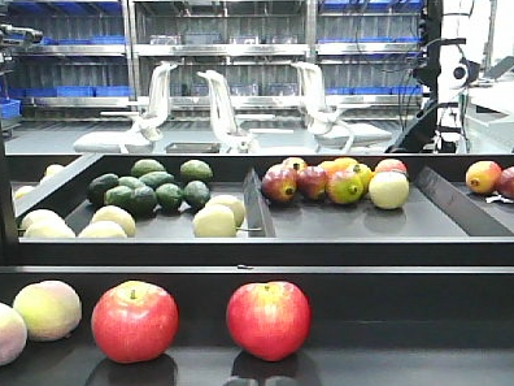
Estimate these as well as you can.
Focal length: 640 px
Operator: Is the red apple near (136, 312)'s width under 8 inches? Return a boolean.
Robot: true
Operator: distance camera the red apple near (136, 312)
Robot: Approximately 28.1 inches.
